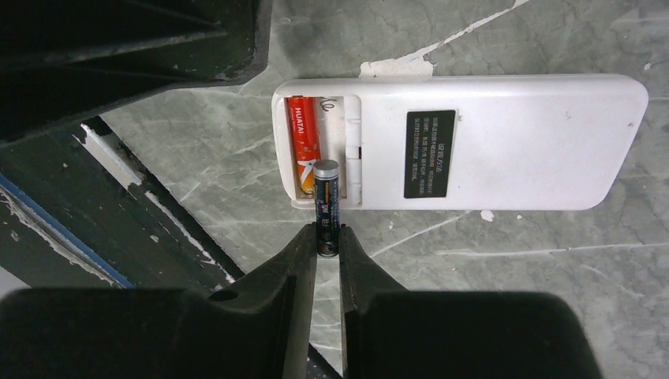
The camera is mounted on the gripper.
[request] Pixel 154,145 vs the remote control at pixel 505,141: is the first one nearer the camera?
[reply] No
